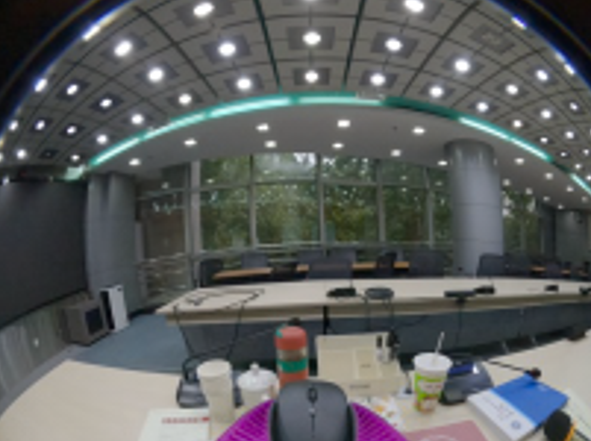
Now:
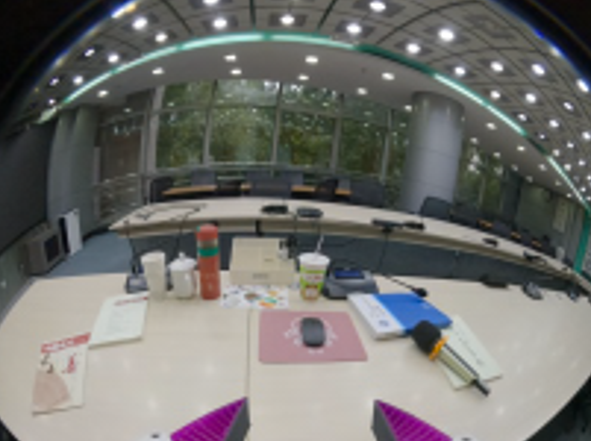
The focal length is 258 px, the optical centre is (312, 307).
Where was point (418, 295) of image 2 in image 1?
[533, 377]
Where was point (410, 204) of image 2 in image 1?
[465, 266]
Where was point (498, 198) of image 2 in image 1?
[538, 237]
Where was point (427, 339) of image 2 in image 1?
[562, 431]
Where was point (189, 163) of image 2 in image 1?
[235, 245]
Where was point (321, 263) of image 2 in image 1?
[442, 368]
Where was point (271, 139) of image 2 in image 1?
[317, 216]
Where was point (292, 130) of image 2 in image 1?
[333, 206]
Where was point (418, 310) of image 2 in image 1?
[539, 395]
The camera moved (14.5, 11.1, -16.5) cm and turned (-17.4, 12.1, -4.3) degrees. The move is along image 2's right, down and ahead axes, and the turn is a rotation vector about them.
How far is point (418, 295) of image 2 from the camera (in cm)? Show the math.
In image 1: (533, 377)
Lens distortion: too large to triangulate
Estimated depth ≈ 85.7 cm
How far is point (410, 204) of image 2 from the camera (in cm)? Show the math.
In image 1: (465, 266)
Lens distortion: too large to triangulate
Estimated depth ≈ 399.0 cm
